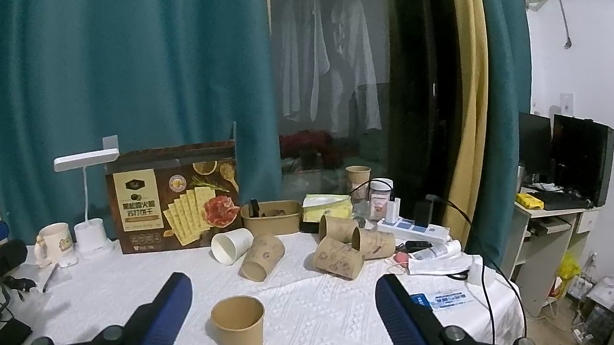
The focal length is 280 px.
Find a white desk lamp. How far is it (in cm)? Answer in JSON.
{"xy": [92, 236], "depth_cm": 63.7}
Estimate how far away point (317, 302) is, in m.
0.476
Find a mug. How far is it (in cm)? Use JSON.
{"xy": [53, 241], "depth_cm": 55.3}
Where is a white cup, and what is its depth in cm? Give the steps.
Position in the image: (231, 246)
Edges: (229, 231), (236, 261)
Size in pixels = √((236 - 229)² + (261 - 231)²) = 31 px
Real size ≈ 7.1 cm
Depth = focal length · real size / size in pixels = 280 · 7.1 / 31 = 64.1 cm
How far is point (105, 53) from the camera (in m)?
0.563
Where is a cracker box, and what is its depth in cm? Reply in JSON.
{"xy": [176, 203], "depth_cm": 64.6}
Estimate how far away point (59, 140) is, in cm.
58.9
